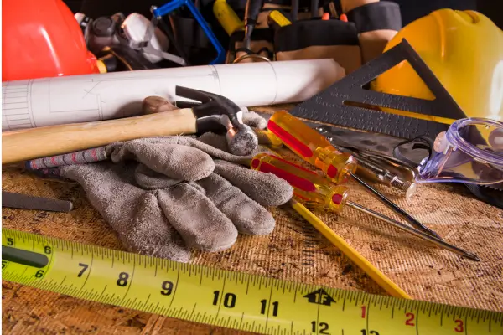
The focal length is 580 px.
**How much is the distance from the screwdriver at 333,195 to the gray work glove at 175,193?
[1] 19 cm
[2] 12 cm
[3] 29 cm**
2

**How far is the gray work glove at 175,193 from where the picture was taken?
[1] 45 cm
[2] 28 cm**
1

**From this vantage point, how far off is the screwdriver at 333,195?
[1] 94 cm
[2] 21 cm
[3] 10 cm
[4] 44 cm**
4

